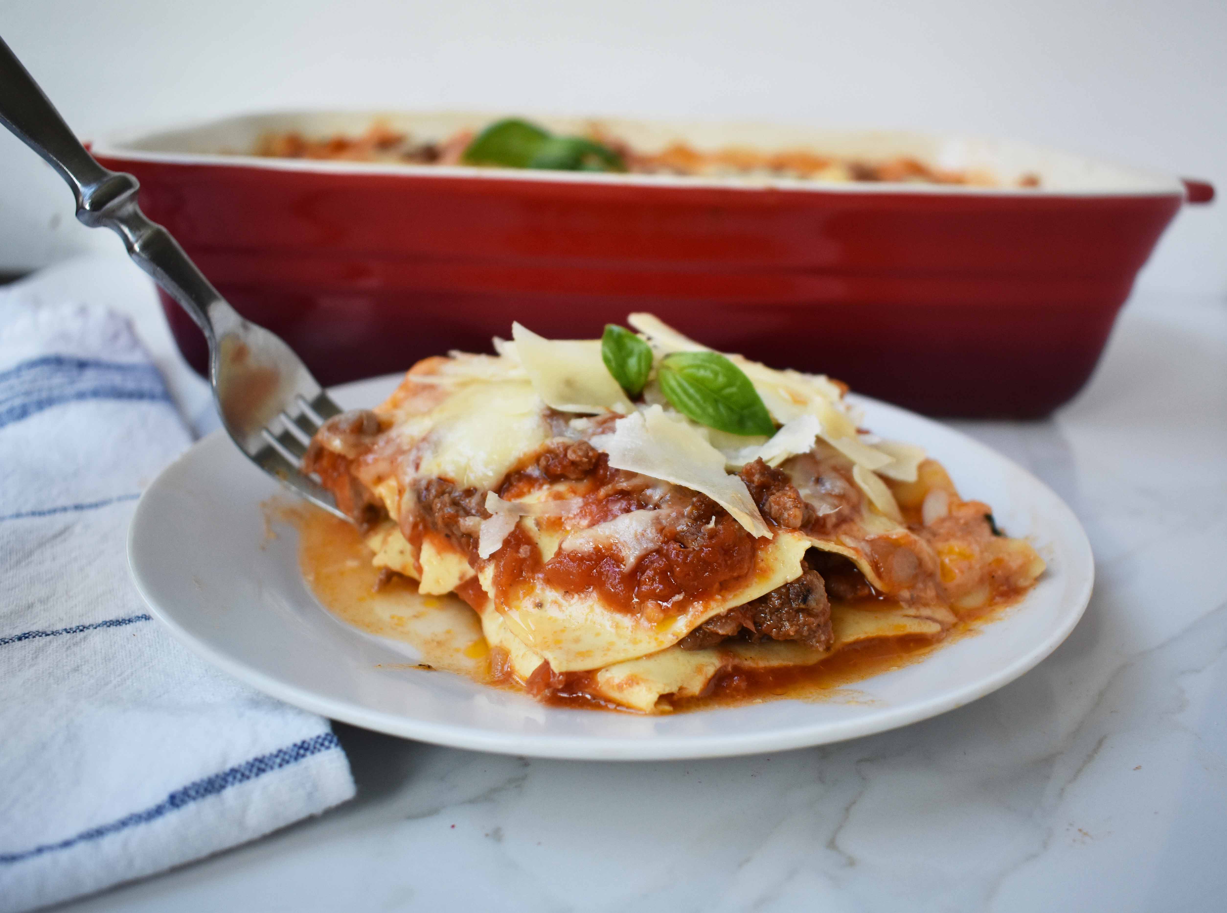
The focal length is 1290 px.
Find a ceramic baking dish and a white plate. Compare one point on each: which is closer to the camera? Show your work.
Ceramic baking dish: at (669, 249), depth ≈ 40.3 cm
White plate: at (341, 664), depth ≈ 26.7 cm
Comparison: 26.7 < 40.3
Closer: white plate
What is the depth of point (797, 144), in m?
0.54
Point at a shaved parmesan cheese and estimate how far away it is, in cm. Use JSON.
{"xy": [679, 462], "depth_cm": 28.1}
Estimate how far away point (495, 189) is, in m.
0.39
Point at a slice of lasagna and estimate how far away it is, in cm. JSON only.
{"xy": [658, 511], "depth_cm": 28.3}
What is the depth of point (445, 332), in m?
0.43
